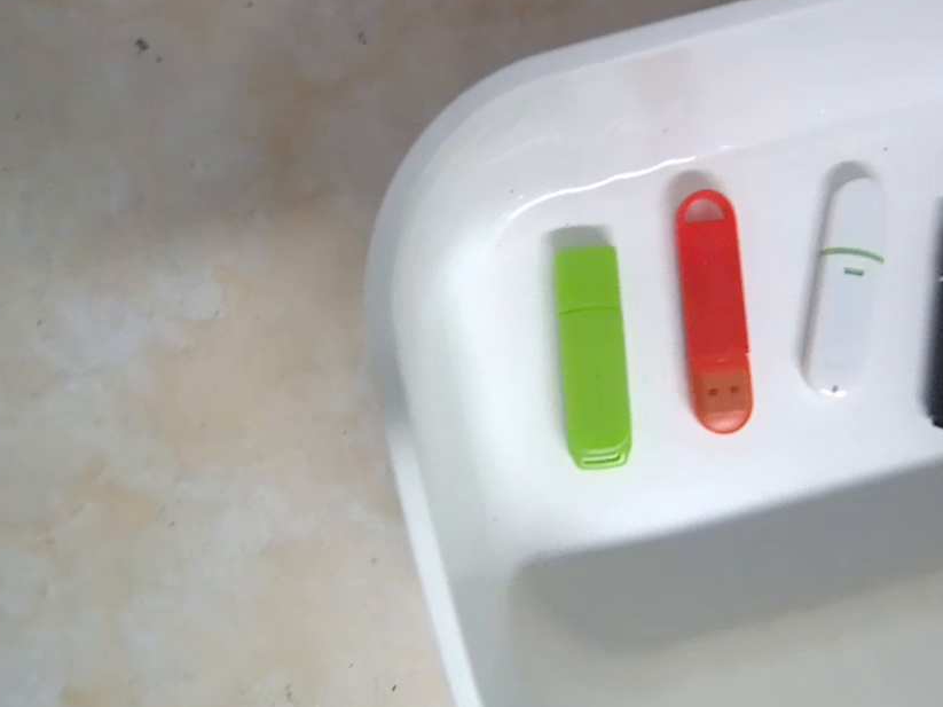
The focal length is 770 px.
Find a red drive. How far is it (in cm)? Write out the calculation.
Location: (715, 330)
Opposite edges: (702, 192), (725, 432)
Span in pixels = √((725 - 702)² + (432 - 192)²) = 241 px
Actual span ≈ 6.5 cm
Distance from the camera = focal length · actual span / span in pixels = 770 · 6.5 / 241 = 20.8 cm
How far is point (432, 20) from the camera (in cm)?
22.1
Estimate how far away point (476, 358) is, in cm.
21.9
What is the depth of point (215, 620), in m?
0.223
